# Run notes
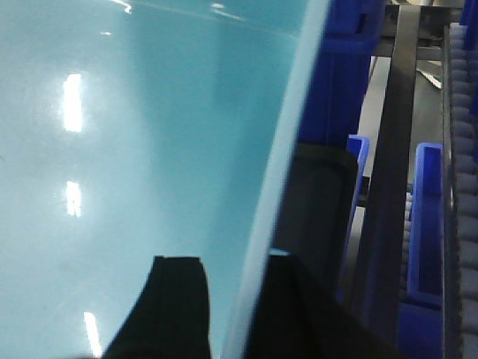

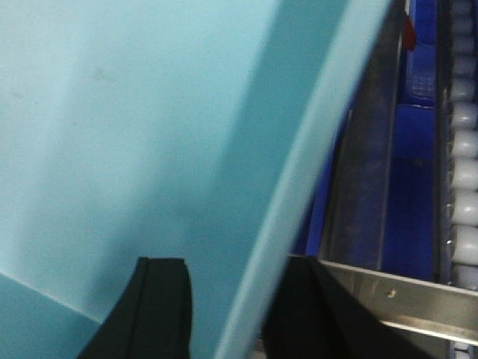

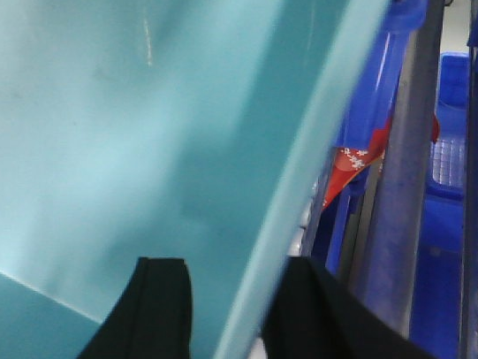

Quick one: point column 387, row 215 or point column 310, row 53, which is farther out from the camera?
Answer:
My answer is point column 387, row 215.
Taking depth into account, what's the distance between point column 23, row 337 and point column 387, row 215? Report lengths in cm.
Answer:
Straight line: 27.3 centimeters.
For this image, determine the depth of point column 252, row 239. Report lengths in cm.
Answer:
It's about 20.9 centimeters away.
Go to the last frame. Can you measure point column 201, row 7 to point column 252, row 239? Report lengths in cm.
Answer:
Looks like 10.9 centimeters.
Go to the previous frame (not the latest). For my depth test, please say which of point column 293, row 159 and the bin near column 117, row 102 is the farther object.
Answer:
The bin near column 117, row 102.
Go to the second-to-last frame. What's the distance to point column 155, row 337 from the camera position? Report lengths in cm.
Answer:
Close to 8.0 centimeters.
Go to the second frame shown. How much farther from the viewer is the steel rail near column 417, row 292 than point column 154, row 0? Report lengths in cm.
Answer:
That's about 14.1 centimeters.
